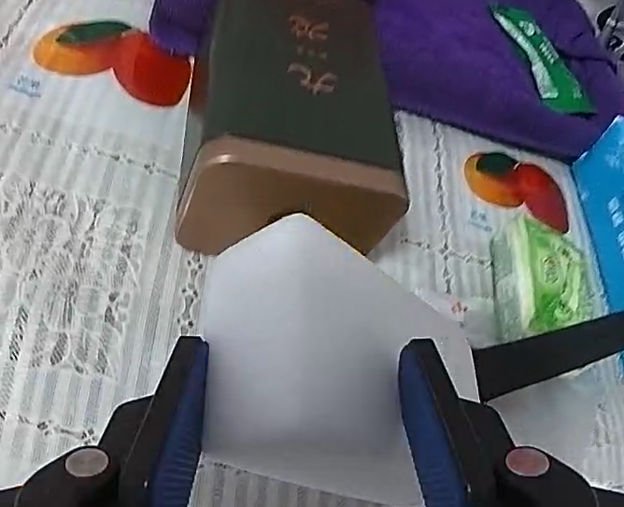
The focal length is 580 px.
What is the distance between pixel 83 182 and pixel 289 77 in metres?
0.097

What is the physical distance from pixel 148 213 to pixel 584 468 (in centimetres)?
24.1

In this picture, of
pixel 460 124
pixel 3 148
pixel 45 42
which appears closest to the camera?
pixel 3 148

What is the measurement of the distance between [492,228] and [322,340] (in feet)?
0.733

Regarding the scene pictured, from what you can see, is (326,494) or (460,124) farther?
(460,124)

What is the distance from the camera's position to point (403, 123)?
32.5cm

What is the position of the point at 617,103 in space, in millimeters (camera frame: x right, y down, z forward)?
(246, -116, 402)

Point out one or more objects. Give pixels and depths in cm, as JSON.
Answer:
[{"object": "white card", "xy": [315, 326], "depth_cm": 11.4}]

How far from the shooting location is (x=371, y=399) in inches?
4.53

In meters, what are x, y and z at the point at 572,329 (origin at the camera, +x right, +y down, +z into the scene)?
(0.123, 0.037, 0.251)

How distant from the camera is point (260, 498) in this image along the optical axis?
0.637 feet

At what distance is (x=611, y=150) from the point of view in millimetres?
329

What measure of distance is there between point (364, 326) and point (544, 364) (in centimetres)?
14.5

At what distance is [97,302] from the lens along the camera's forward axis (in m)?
0.207

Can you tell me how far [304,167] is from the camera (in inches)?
7.72

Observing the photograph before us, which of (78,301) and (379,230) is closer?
(78,301)

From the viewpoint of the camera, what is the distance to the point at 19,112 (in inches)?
9.13

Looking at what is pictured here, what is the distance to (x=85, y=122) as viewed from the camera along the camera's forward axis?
0.244 m
